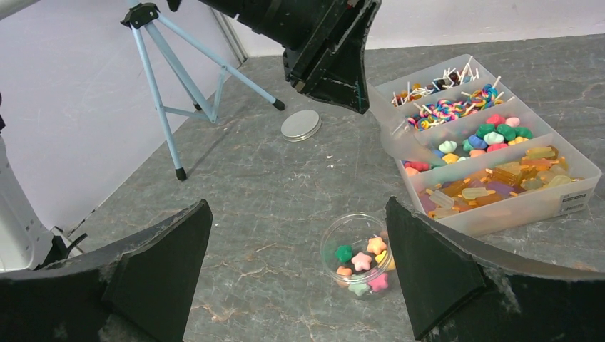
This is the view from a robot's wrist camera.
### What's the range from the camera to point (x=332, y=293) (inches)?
14.7 inches.

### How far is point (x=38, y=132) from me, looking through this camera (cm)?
66.1 centimetres.

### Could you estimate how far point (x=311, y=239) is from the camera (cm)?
43.9 centimetres.

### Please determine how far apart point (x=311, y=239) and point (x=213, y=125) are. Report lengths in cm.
46.3 centimetres.

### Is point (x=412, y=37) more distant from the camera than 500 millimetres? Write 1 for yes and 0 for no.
1

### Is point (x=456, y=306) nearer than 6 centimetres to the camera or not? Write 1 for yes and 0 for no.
0

